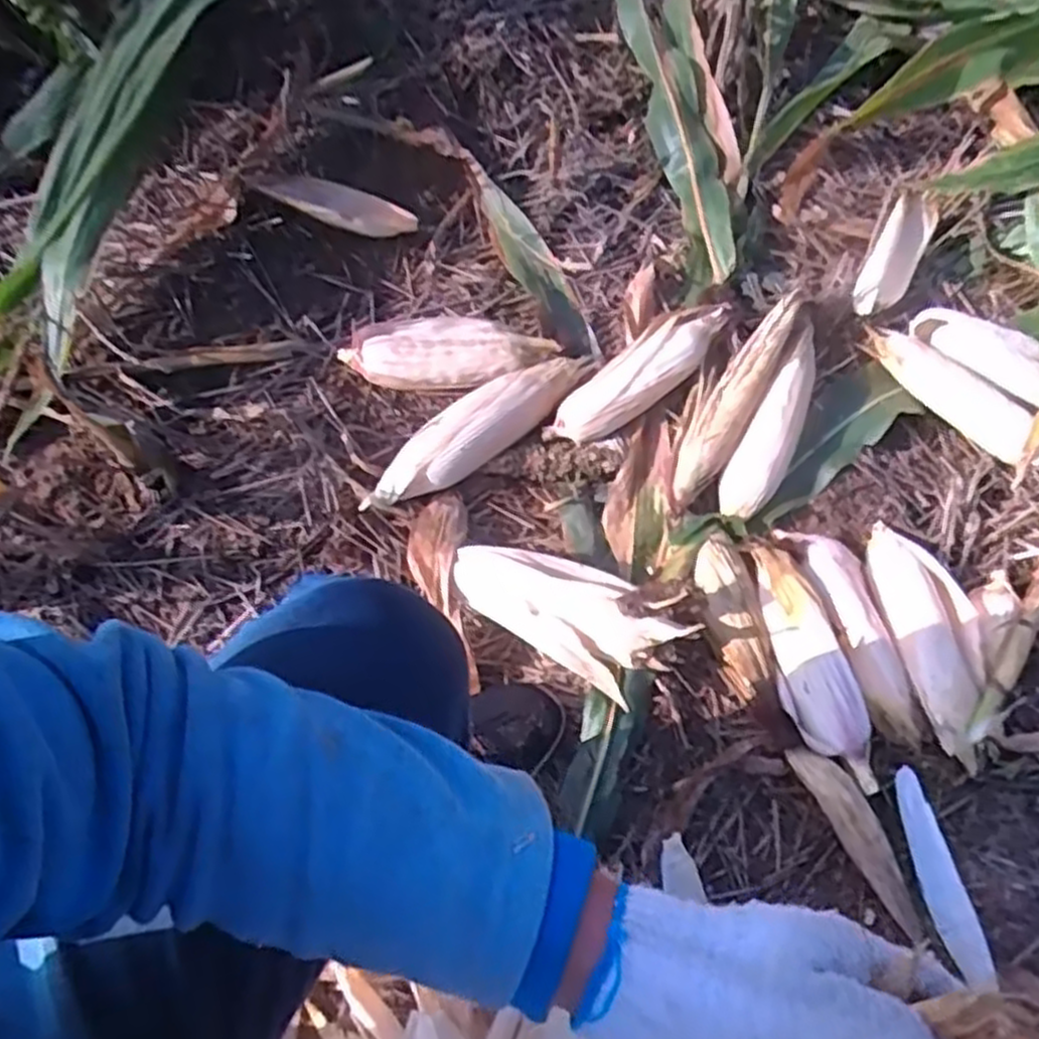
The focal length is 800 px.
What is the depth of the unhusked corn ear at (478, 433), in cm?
91.6
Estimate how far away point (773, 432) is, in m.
0.866
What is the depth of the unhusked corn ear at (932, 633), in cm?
81.5
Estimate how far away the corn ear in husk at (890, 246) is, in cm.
98.8
